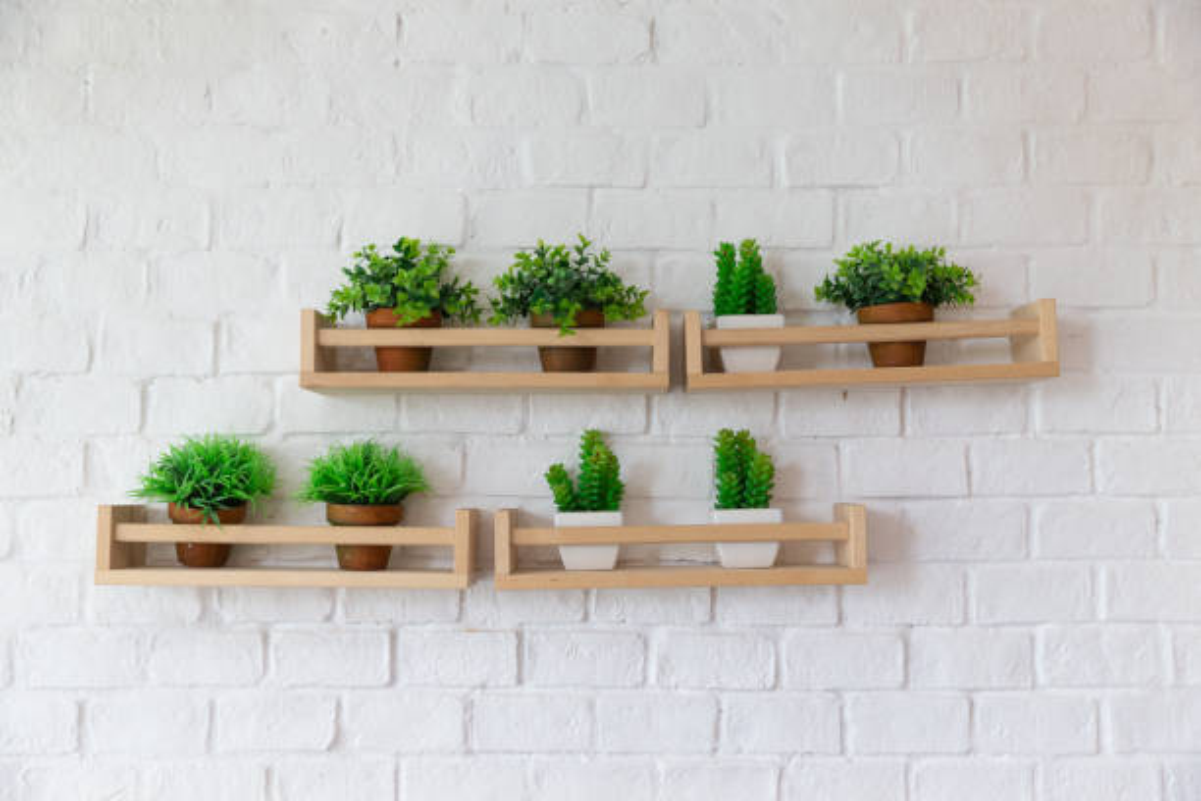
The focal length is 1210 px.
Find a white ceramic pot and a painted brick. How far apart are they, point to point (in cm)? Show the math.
White ceramic pot: pixel (746, 548), depth ≈ 128.2 cm
Painted brick: pixel (534, 723), depth ≈ 133.0 cm
Gap in the image plane ≈ 30.0 cm
Depth gap = 133.0 − 128.2 = 4.8 cm
Total distance = √(gap in the image plane² + depth gap²) = √(30.0² + 4.8²) = 30.4 cm
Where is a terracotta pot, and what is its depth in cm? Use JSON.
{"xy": [205, 548], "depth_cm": 129.7}
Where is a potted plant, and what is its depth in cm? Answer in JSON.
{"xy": [897, 293], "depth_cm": 129.0}
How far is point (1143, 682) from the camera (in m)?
1.333
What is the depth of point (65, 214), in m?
1.370
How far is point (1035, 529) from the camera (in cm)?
134.3
